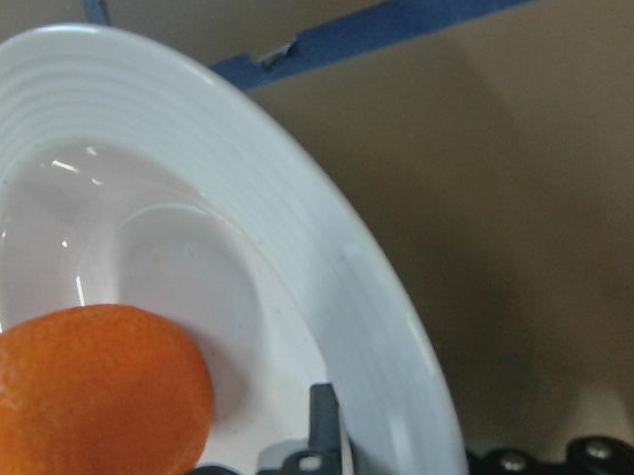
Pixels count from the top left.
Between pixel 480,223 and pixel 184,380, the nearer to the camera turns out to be pixel 480,223.
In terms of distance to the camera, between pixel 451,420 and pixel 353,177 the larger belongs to pixel 353,177.
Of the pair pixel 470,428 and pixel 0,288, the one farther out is pixel 0,288.
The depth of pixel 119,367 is 16.4 centimetres.
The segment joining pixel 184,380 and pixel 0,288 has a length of 8.1 centimetres.
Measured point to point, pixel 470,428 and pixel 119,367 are 10.5 centimetres apart.
